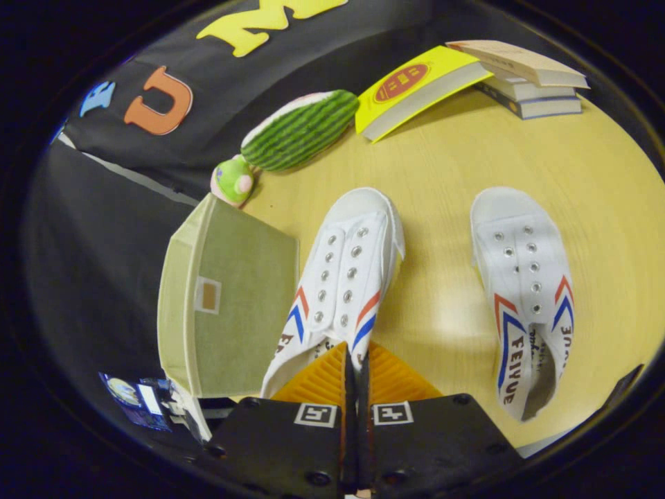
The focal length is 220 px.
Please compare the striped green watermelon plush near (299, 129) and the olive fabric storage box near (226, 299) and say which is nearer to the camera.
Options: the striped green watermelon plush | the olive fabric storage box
the olive fabric storage box
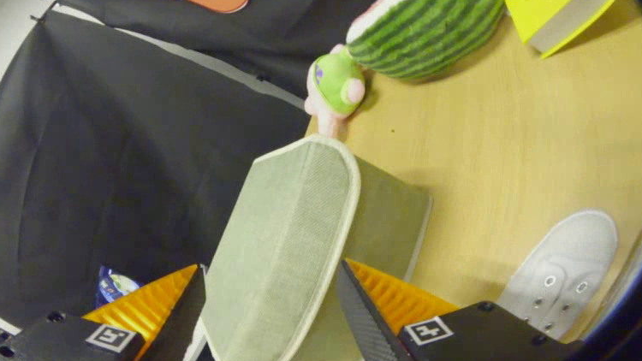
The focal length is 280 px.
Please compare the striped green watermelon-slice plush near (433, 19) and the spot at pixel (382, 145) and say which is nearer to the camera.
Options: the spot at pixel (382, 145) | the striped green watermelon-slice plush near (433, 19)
the striped green watermelon-slice plush near (433, 19)
